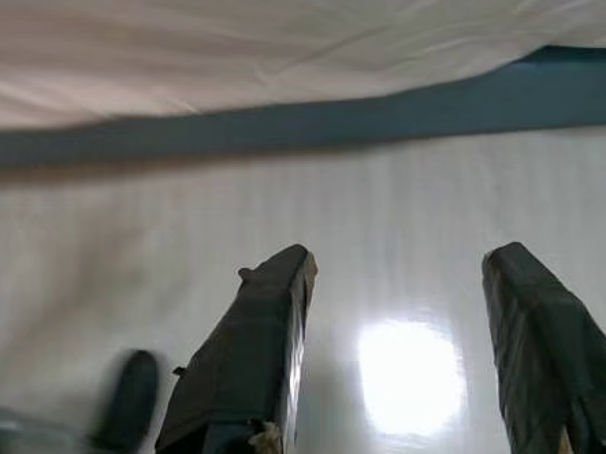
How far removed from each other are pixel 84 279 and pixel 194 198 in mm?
195

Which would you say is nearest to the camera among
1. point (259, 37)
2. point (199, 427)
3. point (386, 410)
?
point (199, 427)

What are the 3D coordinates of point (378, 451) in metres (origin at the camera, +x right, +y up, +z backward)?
(0.090, -0.265, -0.655)

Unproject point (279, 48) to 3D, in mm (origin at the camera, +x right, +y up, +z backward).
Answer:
(-20, 163, -496)

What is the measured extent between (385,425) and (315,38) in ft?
1.48

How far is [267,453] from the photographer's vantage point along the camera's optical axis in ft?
0.22

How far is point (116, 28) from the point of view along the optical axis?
48.8 cm

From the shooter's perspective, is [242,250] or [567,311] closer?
[567,311]

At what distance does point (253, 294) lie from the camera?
0.08 meters

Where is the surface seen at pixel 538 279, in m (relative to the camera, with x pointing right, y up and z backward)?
(0.037, -0.008, -0.084)

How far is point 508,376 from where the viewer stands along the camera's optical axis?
8.7 centimetres

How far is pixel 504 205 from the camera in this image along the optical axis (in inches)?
28.36

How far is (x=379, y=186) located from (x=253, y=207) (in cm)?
17.2

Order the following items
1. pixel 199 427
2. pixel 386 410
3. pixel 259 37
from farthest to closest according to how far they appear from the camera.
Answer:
1. pixel 386 410
2. pixel 259 37
3. pixel 199 427

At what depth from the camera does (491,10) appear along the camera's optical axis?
1.438 feet

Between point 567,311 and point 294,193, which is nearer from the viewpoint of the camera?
point 567,311

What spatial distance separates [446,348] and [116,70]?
1.605 ft

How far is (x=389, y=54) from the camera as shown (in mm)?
485

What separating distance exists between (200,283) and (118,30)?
0.35 meters

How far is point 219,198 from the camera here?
762mm

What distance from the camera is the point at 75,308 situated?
2.599 feet

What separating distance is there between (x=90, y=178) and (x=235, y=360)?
2.685 ft

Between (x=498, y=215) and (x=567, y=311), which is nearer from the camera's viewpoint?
(x=567, y=311)
